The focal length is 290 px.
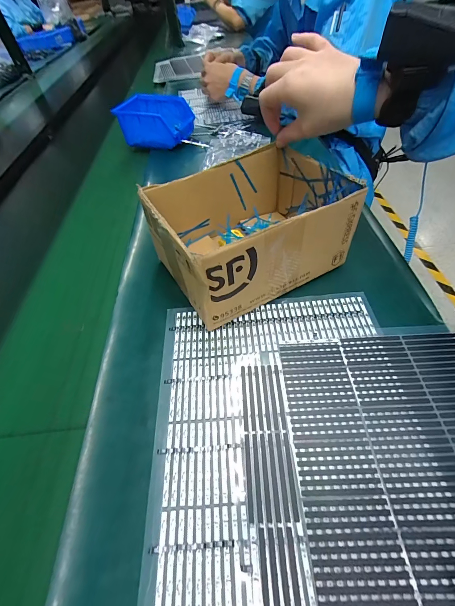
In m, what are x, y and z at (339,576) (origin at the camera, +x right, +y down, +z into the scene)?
(0.072, 0.175, 0.185)

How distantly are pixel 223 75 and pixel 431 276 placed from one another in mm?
1180

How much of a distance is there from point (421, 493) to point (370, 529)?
0.156ft

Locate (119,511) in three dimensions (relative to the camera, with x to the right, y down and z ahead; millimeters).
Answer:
(-80, 156, 215)

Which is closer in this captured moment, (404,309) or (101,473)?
(101,473)

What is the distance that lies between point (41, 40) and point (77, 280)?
6.619ft

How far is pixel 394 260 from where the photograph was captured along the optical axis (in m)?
0.361

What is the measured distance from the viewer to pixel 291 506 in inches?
8.34

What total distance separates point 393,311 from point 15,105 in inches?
69.99

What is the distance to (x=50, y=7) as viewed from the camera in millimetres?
1911

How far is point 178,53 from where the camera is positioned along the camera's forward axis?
1312 millimetres

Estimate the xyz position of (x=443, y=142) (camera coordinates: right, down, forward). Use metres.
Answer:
(0.207, -0.154, 0.277)

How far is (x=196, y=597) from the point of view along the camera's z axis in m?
0.185

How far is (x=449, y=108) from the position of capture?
9.68 inches

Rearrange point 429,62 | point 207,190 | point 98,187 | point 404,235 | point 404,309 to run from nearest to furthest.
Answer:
point 429,62, point 404,309, point 207,190, point 98,187, point 404,235

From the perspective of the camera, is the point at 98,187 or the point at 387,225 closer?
the point at 98,187

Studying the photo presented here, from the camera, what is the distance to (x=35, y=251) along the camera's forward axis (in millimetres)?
811

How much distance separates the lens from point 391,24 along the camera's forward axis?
224 millimetres

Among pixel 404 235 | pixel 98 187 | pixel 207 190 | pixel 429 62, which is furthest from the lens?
pixel 404 235

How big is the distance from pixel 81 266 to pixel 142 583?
0.688m

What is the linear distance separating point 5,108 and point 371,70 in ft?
5.438

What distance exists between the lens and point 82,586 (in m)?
0.190

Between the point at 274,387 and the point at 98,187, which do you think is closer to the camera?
the point at 274,387
